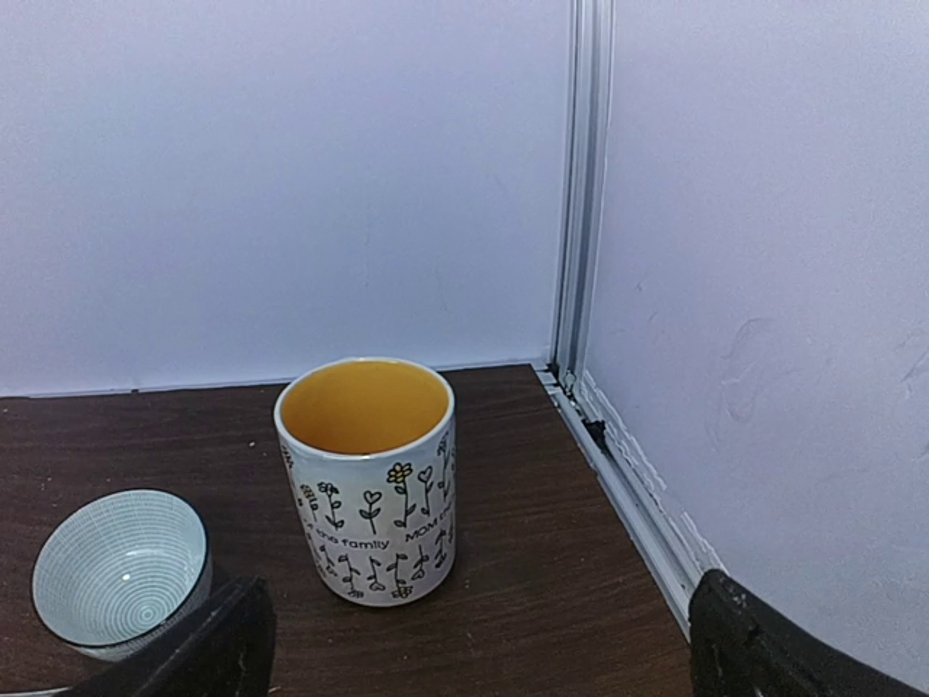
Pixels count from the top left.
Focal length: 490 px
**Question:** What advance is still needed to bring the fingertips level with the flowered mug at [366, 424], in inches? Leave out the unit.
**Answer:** 6.8

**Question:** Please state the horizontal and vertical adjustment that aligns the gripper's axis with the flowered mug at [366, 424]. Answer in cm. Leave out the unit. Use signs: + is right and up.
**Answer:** [-6.2, -6.5]

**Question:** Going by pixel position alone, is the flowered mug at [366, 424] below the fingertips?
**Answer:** no

